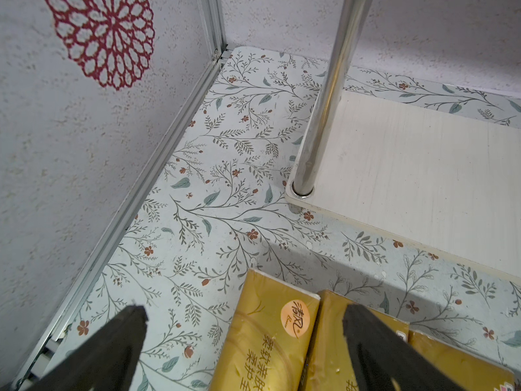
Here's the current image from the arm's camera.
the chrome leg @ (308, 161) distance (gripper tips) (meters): 0.161
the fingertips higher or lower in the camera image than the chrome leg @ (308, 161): lower
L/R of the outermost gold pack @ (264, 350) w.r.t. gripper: right
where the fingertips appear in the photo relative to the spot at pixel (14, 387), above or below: above
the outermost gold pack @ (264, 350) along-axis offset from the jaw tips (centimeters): 6.2
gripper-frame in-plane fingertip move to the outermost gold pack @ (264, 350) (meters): right: 0.013 / down: 0.135
